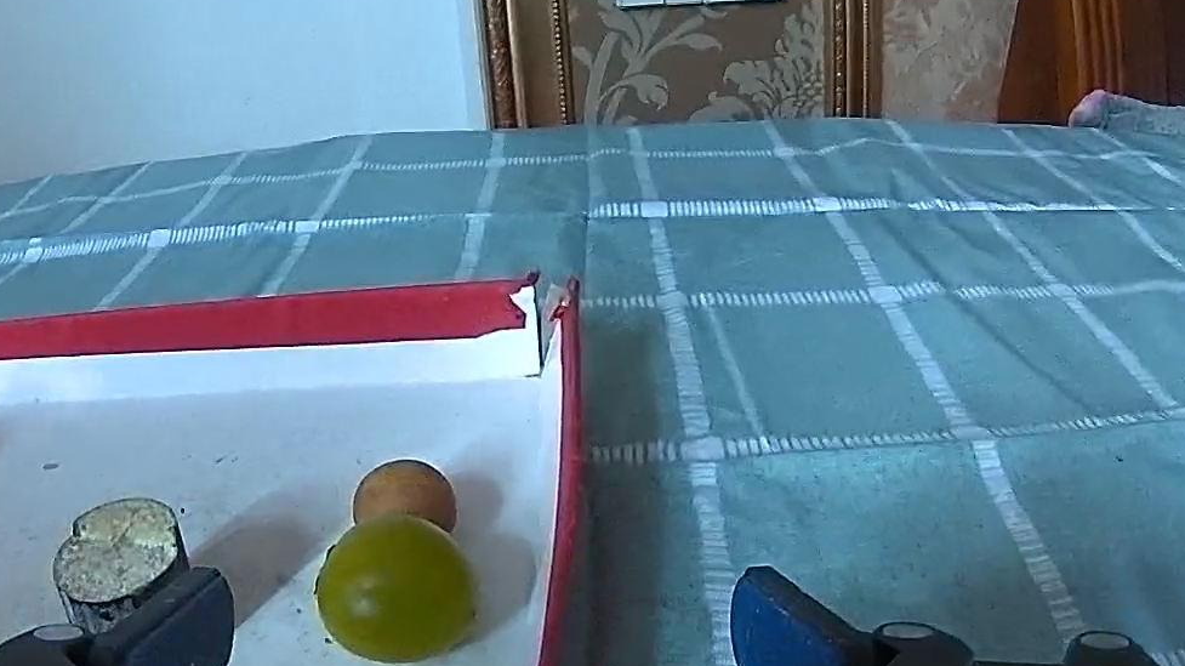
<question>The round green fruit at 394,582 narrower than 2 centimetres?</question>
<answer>no</answer>
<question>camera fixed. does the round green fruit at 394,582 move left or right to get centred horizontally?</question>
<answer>right</answer>
